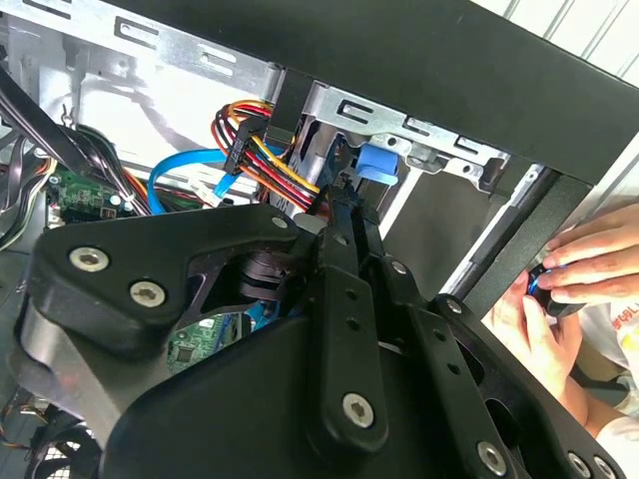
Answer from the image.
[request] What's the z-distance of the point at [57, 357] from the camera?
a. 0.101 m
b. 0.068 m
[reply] b. 0.068 m
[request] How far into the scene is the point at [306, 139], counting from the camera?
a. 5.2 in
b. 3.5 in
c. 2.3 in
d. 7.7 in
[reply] d. 7.7 in
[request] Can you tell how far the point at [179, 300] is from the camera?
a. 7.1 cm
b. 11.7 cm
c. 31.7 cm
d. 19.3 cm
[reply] a. 7.1 cm
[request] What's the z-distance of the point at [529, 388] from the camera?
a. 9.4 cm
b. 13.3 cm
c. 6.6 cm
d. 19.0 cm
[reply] a. 9.4 cm
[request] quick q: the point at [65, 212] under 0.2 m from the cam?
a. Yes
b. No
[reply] b. No
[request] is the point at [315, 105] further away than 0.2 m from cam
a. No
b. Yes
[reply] a. No
